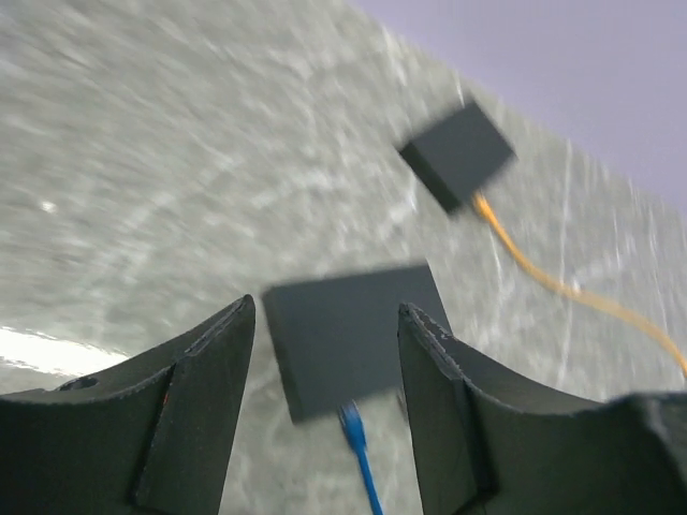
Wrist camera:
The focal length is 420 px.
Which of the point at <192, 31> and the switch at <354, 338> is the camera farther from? the point at <192, 31>
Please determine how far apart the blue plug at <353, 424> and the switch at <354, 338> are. about 6.3 centimeters
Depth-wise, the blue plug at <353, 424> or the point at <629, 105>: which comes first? the blue plug at <353, 424>
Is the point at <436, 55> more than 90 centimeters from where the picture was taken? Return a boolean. false
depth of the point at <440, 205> about 46.8 centimeters
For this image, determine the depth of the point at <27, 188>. about 27.8 centimeters
